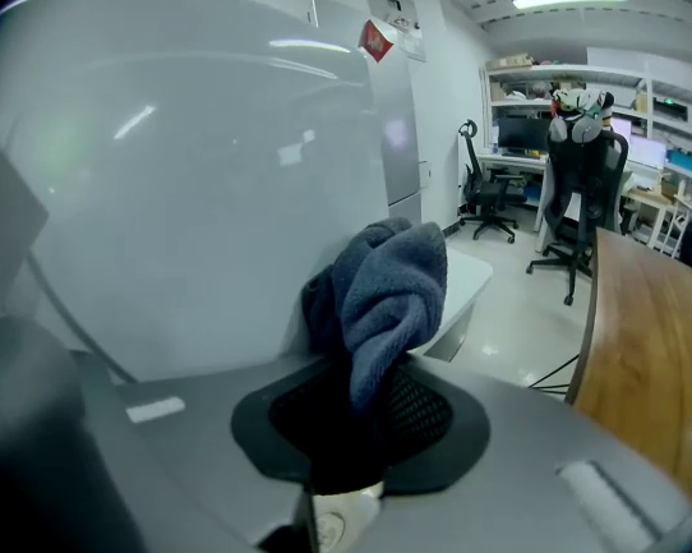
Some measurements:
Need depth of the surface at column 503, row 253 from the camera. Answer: 134.7 centimeters.
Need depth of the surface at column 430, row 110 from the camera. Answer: 104.5 centimeters.
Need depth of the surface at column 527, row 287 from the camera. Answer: 101.1 centimeters.
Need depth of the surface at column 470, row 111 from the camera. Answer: 143.4 centimeters.
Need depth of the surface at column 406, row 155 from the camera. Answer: 76.1 centimeters.
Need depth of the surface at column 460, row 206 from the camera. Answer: 198.8 centimeters.
